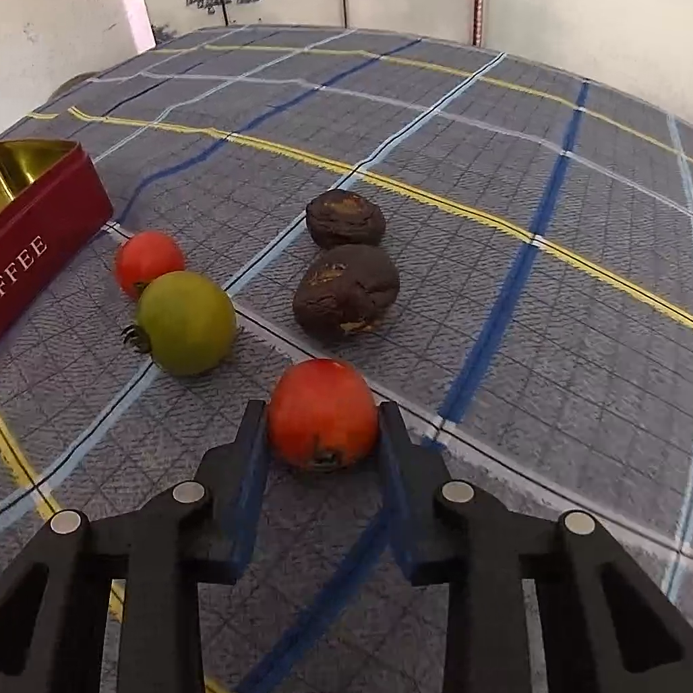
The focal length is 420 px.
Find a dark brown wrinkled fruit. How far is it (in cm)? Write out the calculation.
Position in the image: (349, 286)
Opposite edges: (296, 291), (398, 291)
Size in pixels = 398 − 296 = 102 px
Physical size ≈ 3.6 cm
Distance = focal length × physical size / size in pixels = 420 × 3.6 / 102 = 14.8 cm
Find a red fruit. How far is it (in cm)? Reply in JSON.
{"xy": [323, 411], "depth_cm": 10.7}
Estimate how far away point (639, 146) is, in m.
0.244
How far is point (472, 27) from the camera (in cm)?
64.8
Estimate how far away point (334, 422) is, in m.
0.106
